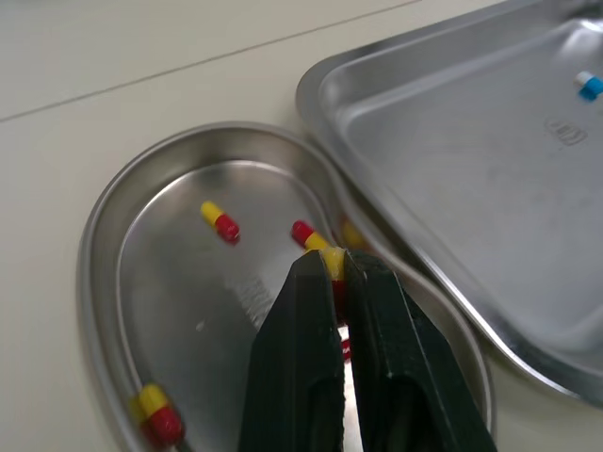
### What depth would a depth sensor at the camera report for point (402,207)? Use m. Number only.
0.157

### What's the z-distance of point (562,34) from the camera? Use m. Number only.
0.294

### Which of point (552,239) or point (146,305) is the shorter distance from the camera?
point (146,305)

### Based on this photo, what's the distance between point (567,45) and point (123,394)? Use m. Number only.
0.365

